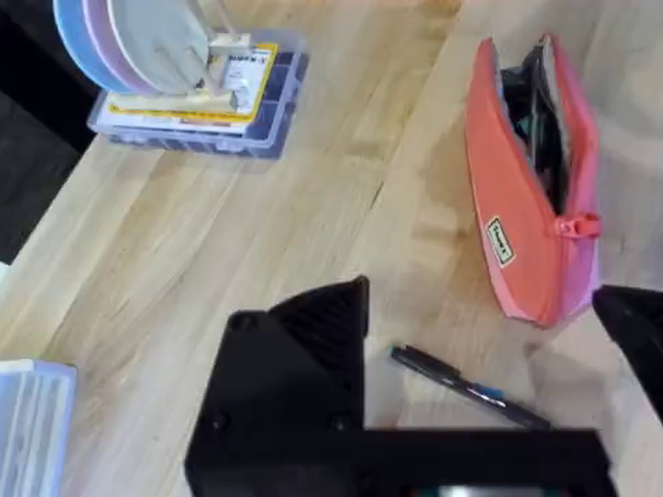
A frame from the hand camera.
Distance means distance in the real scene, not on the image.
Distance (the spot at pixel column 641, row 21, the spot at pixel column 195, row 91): 44 cm.
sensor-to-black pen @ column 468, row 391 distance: 37 cm.
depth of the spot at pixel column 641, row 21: 47 cm.
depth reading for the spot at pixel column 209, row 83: 49 cm.
